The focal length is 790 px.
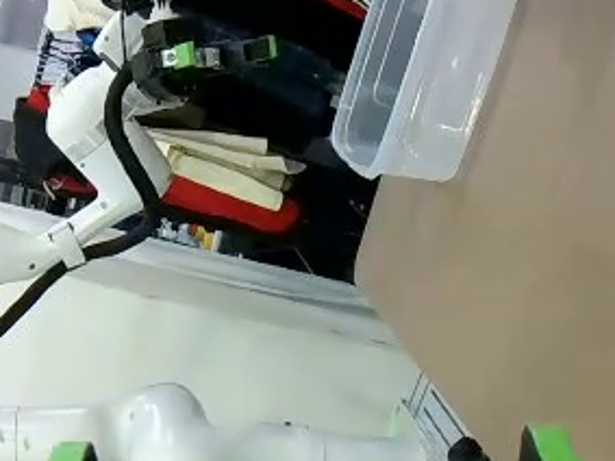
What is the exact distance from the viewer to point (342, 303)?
2.328 metres

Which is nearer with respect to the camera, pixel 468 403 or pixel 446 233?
pixel 468 403

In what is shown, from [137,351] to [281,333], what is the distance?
1.273 feet

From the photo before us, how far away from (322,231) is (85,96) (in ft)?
5.172

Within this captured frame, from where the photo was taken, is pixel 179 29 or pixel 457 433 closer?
pixel 179 29

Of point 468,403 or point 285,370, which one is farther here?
point 285,370

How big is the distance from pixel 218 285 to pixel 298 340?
28.9cm

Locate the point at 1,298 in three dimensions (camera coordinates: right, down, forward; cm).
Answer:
(-78.2, 17.5, 189.5)

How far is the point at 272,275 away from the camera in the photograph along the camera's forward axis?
242.0 cm

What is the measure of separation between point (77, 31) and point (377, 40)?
4.160 ft

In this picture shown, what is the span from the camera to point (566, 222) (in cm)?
63.4

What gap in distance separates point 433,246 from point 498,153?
14.6 centimetres

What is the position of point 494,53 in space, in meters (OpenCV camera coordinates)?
(0.200, -0.189, 0.809)

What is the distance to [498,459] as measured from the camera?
2.088 ft

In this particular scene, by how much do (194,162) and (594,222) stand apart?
1.572 metres

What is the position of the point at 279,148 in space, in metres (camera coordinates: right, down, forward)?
(-0.077, -0.224, 2.147)

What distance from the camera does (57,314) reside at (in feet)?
6.460

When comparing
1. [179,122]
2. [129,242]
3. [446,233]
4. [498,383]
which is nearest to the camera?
[498,383]

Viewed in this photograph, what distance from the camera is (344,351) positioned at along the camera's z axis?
2.154 metres

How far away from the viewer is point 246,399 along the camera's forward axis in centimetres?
211.3

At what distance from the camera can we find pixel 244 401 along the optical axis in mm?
2114

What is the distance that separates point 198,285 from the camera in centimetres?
218.3

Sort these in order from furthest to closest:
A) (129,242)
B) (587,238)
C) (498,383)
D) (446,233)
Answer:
1. (129,242)
2. (446,233)
3. (498,383)
4. (587,238)
